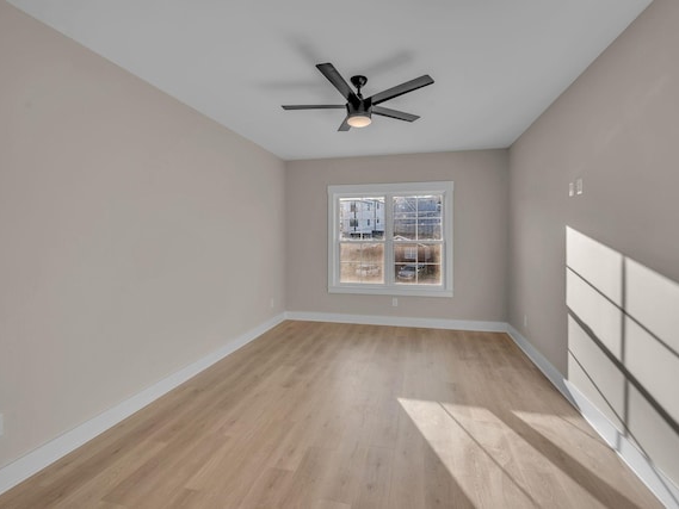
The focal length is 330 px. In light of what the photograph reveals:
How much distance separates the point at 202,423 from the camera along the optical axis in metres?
2.50

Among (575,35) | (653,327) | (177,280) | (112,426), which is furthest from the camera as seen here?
(177,280)

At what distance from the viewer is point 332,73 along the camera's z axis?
2.22m

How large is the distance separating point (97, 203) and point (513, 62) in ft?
10.4

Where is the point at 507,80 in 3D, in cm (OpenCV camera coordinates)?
(139, -143, 269)

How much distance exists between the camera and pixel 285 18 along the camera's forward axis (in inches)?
77.9

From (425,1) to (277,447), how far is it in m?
2.83

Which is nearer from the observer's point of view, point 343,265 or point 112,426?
point 112,426

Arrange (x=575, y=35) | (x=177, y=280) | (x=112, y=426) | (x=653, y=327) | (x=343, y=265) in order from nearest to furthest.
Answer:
(x=653, y=327)
(x=575, y=35)
(x=112, y=426)
(x=177, y=280)
(x=343, y=265)

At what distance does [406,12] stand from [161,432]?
10.4 feet

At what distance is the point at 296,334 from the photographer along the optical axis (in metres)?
4.74

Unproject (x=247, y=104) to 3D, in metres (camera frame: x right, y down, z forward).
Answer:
(-0.88, -1.45, 3.23)

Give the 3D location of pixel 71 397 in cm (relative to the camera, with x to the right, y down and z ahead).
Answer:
(-174, 93, 222)

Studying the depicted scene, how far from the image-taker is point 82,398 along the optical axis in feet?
7.53

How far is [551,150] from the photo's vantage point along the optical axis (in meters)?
3.15

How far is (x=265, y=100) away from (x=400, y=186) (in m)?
2.59

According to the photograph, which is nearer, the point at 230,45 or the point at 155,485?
the point at 155,485

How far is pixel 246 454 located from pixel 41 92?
2526 millimetres

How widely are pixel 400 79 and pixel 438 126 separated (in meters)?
1.31

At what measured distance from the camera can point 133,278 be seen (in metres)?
2.69

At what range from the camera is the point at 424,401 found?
279 centimetres

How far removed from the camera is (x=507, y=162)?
4.73 m

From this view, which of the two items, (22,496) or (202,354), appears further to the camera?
(202,354)
